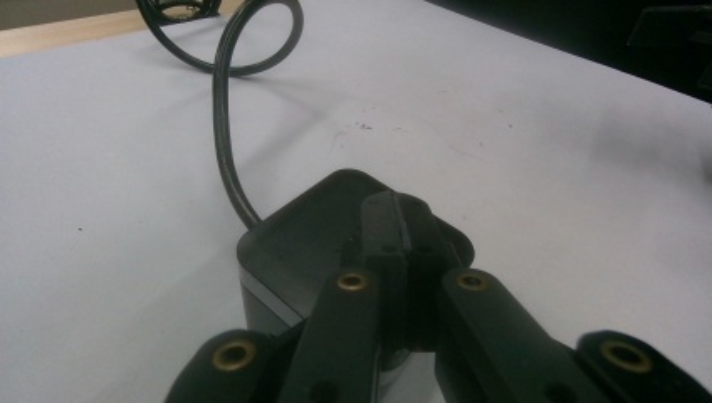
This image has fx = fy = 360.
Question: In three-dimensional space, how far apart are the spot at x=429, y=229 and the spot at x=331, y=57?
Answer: Around 29 centimetres, point to point.

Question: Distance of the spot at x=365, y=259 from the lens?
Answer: I'd say 8 centimetres.

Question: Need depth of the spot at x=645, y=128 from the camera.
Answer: It's roughly 34 centimetres from the lens.

